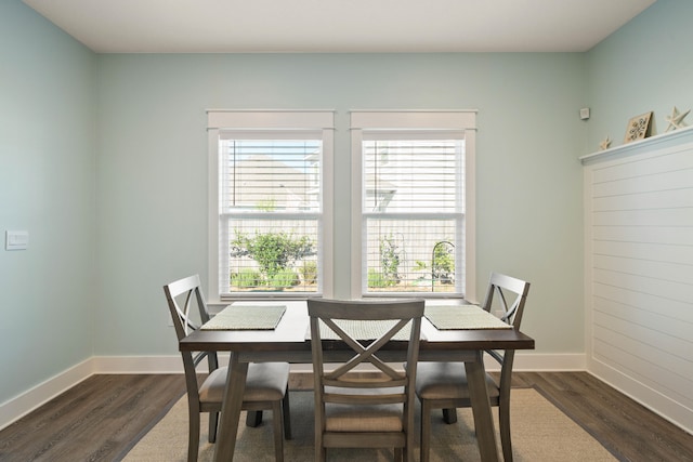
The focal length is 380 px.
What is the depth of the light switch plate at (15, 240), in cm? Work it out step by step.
Endpoints: (5, 240), (29, 240)
True size ≈ 15.8 cm
Apparent size = 29 − 5 = 24 px
Distance = focal length × true size ÷ apparent size = 380 × 15.8 ÷ 24 = 250.2 cm
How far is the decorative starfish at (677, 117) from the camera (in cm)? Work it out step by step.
Endpoints: (664, 131), (690, 109)
True size ≈ 21.9 cm
Apparent size = √((690 − 664)² + (131 − 109)²) = 34 px
Distance = focal length × true size ÷ apparent size = 380 × 21.9 ÷ 34 = 244.8 cm
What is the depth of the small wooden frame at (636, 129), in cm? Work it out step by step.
Endpoints: (653, 112), (624, 143)
True size ≈ 30.3 cm
Apparent size = √((653 − 624)² + (143 − 112)²) = 42 px
Distance = focal length × true size ÷ apparent size = 380 × 30.3 ÷ 42 = 274.1 cm
